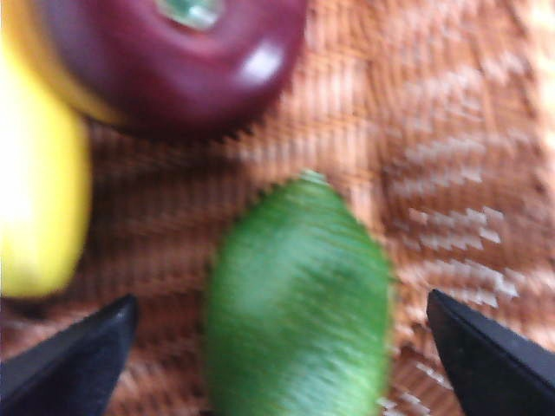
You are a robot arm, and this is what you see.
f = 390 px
<question>Select the object closer to the gripper's fingertips: the dark purple-red apple seen at (173, 61) or the avocado seen at (299, 298).
a: the dark purple-red apple b: the avocado</question>
<answer>b</answer>
<question>Horizontally in the photo, is the path from the yellow banana seen at (39, 198) to the avocado seen at (299, 298) to the right or to the left?
a: right b: left</question>
<answer>a</answer>
<question>The yellow banana seen at (39, 198) won't move. To reach it, does the avocado seen at (299, 298) go up or down in the image?
a: down b: up</question>
<answer>b</answer>
